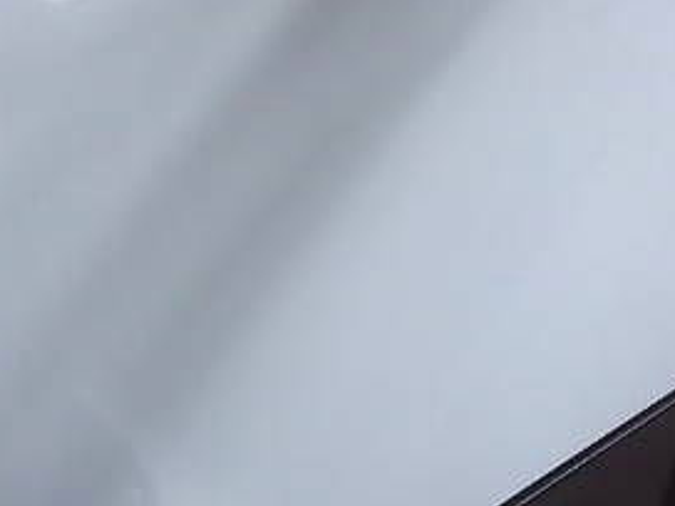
Estimate the distance from the camera to the spot at <254, 102>. (Unit: mm) Format: JSON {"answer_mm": 330}
Estimate the distance from the camera to the spot at <606, 21>. (Unit: mm) Format: JSON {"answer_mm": 421}
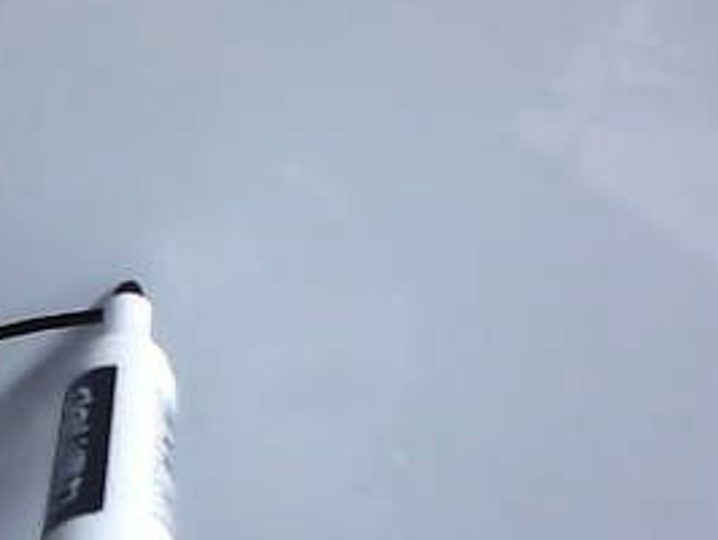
Estimate the distance from the camera to the spot at <465, 403>. (Unit: mm) Format: JSON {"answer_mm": 197}
Estimate the distance from the camera to the spot at <338, 87>. (Unit: mm) Format: JSON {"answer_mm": 183}
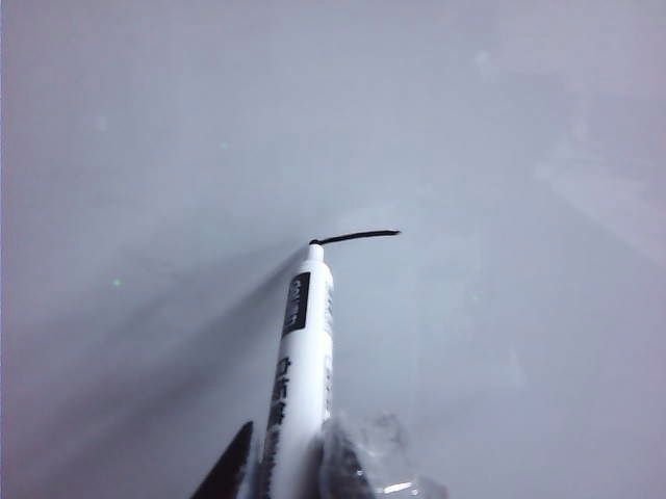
Estimate the distance from the camera to the marker pen at <304, 344>. (Unit: mm) Format: JSON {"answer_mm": 122}
Estimate the distance from the camera to the short black curved stroke at <375, 233>. (Unit: mm) Format: JSON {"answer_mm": 188}
